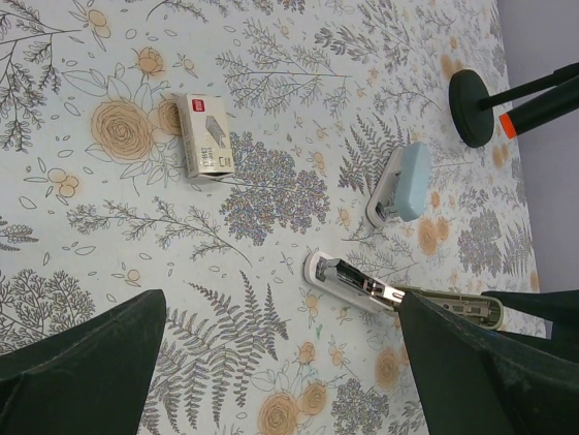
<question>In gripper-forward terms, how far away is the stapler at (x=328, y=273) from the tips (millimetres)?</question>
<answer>128 mm</answer>
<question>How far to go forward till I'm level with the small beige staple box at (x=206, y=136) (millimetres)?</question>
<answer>155 mm</answer>
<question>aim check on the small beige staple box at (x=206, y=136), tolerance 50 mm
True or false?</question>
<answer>false</answer>
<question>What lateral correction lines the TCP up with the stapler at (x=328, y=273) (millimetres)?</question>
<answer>right 36 mm</answer>
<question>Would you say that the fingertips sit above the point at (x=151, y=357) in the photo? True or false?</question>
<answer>true</answer>
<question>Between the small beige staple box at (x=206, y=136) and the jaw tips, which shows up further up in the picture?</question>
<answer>the small beige staple box at (x=206, y=136)</answer>
